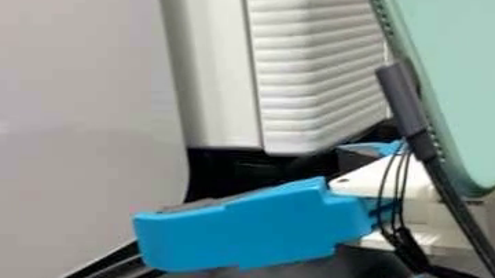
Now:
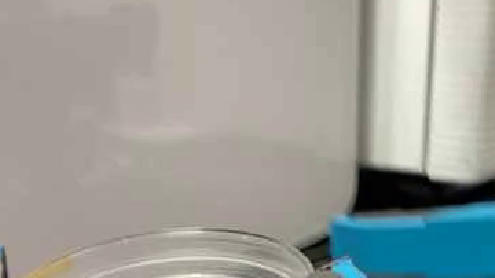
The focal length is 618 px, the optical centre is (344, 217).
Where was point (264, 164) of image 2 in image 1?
[61, 158]
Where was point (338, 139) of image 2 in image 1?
[156, 121]
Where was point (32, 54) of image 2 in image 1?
out of view
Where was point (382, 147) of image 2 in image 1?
[214, 125]
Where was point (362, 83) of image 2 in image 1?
[180, 56]
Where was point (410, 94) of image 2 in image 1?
[233, 63]
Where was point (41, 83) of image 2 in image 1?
out of view
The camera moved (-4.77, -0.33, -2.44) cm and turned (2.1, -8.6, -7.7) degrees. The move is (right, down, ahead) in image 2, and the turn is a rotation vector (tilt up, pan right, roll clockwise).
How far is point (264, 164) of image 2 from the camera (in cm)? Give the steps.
In image 1: (61, 158)
Lens distortion: small
Without the rotation = (61, 158) rotated by (-2.1, 8.6, 7.7) degrees = (175, 154)
Disparity in x = 175 − 264 = -89 px
Pixels from centre = 175 − 344 = -169 px
Depth = (focal length × move right − pixels from centre × move ahead) ÷ disparity = (618 × (-4.77) − (-169) × (-2.44)) ÷ (-89) = (-2947.86 − 412.36) ÷ (-89) = -3360.22 ÷ (-89) = 37.8 cm
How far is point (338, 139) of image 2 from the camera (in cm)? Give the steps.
In image 1: (156, 121)
Lens distortion: small
Without the rotation = (156, 121) rotated by (-2.1, 8.6, 7.7) degrees = (266, 129)
Disparity in x = 266 − 338 = -72 px
Pixels from centre = 266 − 344 = -78 px
Depth = (focal length × move right − pixels from centre × move ahead) ÷ disparity = (618 × (-4.77) − (-78) × (-2.44)) ÷ (-72) = (-2947.86 − 190.32) ÷ (-72) = -3138.18 ÷ (-72) = 43.6 cm
